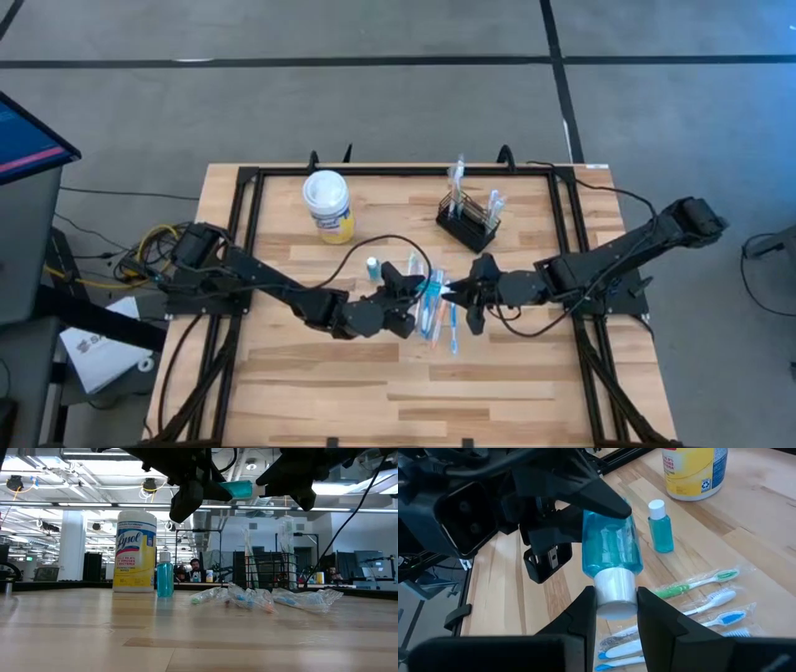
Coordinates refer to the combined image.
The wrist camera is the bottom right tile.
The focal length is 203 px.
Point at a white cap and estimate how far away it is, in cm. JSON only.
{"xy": [615, 592], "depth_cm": 9.7}
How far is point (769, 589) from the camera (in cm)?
25.2
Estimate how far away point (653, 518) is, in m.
0.298
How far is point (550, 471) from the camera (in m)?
0.129
